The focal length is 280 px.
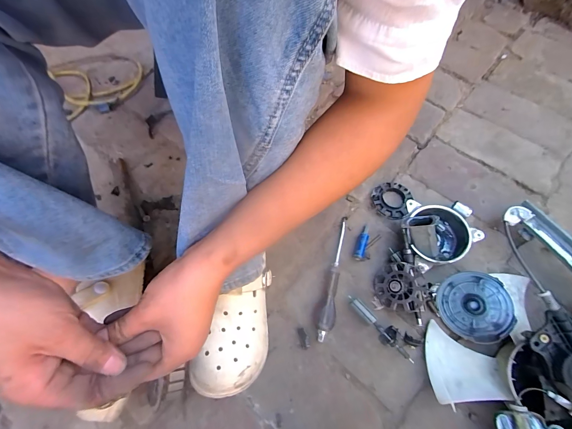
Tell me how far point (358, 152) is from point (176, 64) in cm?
15.0

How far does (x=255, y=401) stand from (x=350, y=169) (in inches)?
14.16

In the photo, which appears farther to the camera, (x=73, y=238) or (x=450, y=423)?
(x=450, y=423)

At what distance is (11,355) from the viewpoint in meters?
0.190

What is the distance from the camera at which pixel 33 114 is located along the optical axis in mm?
243

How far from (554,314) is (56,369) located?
543 millimetres

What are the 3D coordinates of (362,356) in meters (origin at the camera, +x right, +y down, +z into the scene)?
(0.116, 0.213, 0.426)

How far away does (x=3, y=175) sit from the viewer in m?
0.223

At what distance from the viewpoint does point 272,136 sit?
20.5 cm

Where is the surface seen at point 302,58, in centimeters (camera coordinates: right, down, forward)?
(1.0, -9.0, 16.4)

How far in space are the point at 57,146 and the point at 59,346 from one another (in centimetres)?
19.0

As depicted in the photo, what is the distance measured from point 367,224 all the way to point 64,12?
487 mm

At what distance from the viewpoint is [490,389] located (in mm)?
375

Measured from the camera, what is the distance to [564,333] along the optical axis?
361mm

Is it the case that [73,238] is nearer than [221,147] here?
No

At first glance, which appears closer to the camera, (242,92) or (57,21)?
(242,92)

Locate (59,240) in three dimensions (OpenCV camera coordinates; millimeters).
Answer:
(-215, 25, 269)

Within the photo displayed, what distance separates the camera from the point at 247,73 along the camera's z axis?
16.2 centimetres

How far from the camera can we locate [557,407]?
34.6 cm

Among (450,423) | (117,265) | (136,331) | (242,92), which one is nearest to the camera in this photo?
(242,92)

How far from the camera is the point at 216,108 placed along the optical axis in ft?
0.515

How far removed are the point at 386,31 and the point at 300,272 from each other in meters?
0.387

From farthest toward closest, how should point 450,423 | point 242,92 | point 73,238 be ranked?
point 450,423 > point 73,238 > point 242,92
